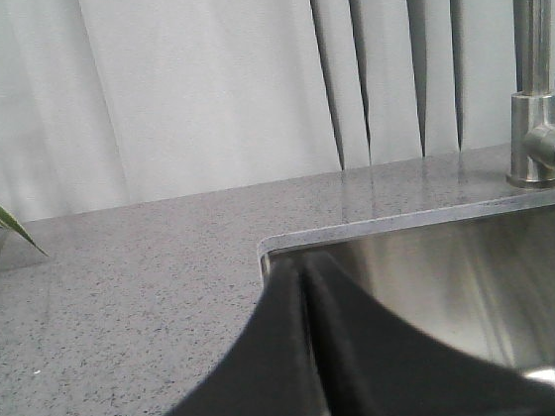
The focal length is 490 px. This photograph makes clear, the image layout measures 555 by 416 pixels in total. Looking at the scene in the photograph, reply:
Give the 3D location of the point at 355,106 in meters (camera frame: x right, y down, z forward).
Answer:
(0.095, -0.125, 0.598)

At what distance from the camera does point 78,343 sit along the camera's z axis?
1.145 ft

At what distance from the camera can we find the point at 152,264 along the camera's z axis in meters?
0.456

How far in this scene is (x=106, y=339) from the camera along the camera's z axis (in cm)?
35.0

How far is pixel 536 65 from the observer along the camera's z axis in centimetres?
47.6

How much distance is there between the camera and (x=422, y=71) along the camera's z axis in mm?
606

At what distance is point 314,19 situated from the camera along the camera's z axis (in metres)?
0.578

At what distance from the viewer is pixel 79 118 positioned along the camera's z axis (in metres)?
0.582

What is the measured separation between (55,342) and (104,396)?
82 mm

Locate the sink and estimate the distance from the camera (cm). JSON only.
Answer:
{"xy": [431, 259], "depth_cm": 48.2}

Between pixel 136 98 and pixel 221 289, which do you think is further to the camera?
pixel 136 98

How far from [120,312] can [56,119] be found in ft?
1.011

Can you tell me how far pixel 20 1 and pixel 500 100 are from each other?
1.884ft

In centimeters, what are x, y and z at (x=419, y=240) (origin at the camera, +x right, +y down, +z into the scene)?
(13.7, 3.1, 48.0)

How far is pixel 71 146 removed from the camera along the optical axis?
59.3cm

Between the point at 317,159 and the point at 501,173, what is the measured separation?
0.701ft

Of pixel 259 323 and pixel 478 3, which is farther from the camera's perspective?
pixel 478 3

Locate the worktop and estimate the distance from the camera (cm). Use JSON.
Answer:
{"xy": [135, 299], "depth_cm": 40.0}

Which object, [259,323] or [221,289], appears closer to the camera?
[259,323]
